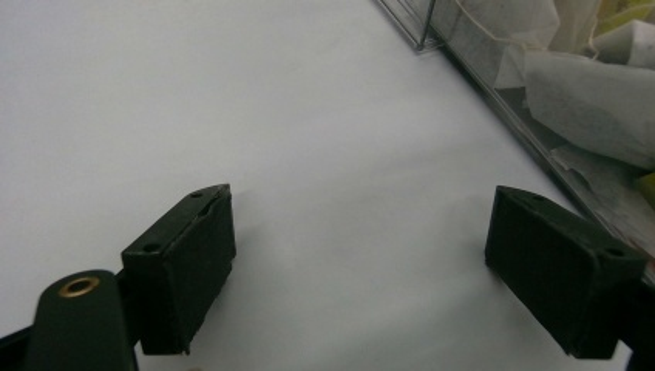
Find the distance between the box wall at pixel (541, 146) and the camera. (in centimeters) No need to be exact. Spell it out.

Seventeen centimetres

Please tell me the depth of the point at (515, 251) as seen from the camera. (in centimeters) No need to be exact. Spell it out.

Nine centimetres

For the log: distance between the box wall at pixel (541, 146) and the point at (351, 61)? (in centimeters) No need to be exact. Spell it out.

Eleven centimetres

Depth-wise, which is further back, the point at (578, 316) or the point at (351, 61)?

The point at (351, 61)

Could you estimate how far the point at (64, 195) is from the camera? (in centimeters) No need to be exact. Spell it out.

Fifteen centimetres

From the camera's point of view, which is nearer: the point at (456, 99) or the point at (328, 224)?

The point at (328, 224)

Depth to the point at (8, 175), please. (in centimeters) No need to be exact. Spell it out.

Sixteen centimetres

